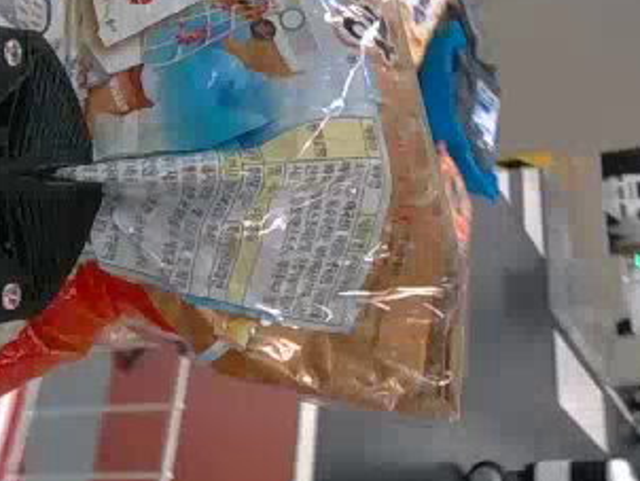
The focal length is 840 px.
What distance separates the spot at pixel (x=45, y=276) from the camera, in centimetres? 15.6 cm
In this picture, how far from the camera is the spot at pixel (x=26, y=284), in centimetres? 15.1 cm
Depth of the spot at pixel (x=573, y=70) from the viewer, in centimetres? 191.4 cm
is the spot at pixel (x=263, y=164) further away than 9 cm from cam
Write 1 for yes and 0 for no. 1
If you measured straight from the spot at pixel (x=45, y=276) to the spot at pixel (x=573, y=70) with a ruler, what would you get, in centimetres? 191.7 cm
